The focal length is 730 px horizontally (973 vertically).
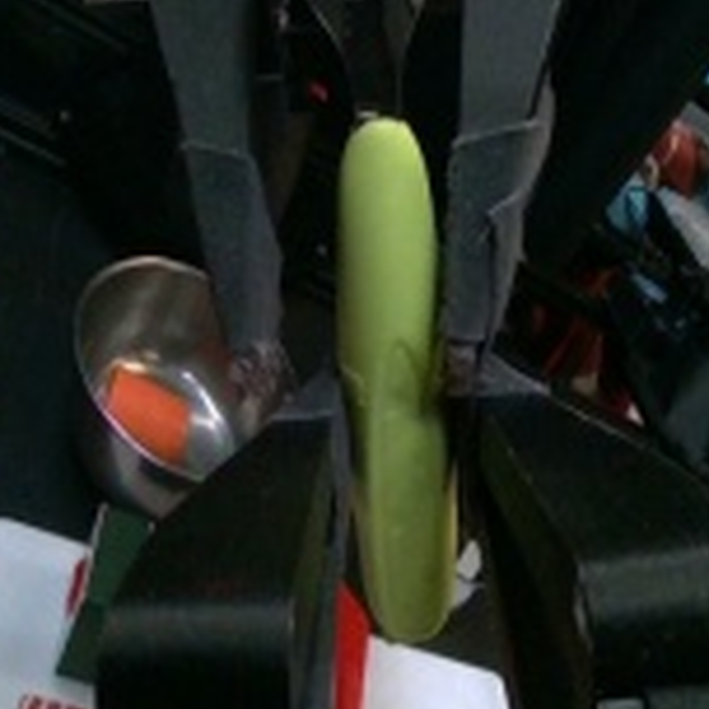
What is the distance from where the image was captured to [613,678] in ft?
0.237

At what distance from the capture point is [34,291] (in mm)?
399

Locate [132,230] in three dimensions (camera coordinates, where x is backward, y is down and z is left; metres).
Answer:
(-0.457, -0.058, 0.137)

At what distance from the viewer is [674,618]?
0.236 feet

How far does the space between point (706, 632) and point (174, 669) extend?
5.2 centimetres

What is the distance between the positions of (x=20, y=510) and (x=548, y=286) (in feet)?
1.830

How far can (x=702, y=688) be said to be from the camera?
72mm

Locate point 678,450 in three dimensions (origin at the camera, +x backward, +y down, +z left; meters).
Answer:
(-0.679, 0.067, -0.303)

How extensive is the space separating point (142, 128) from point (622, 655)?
44.8 centimetres

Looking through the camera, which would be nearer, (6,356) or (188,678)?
(188,678)

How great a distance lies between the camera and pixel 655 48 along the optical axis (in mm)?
636

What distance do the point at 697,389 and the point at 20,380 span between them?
1.875 feet

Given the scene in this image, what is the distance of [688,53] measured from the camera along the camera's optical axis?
0.635m

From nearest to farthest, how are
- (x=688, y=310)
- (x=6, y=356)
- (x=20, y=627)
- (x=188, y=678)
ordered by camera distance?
1. (x=188, y=678)
2. (x=20, y=627)
3. (x=6, y=356)
4. (x=688, y=310)

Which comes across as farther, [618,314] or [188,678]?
[618,314]

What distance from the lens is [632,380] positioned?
720 millimetres

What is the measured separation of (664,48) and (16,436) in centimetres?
57.4

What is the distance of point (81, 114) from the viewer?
47.5cm

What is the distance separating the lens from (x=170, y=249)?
460 mm

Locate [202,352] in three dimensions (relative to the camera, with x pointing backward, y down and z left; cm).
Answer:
(-40.7, -0.2, 8.3)

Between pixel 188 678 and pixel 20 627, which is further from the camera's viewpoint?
pixel 20 627

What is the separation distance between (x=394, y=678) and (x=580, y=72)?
1.514ft

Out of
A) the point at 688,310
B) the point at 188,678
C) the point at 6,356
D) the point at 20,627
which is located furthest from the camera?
the point at 688,310
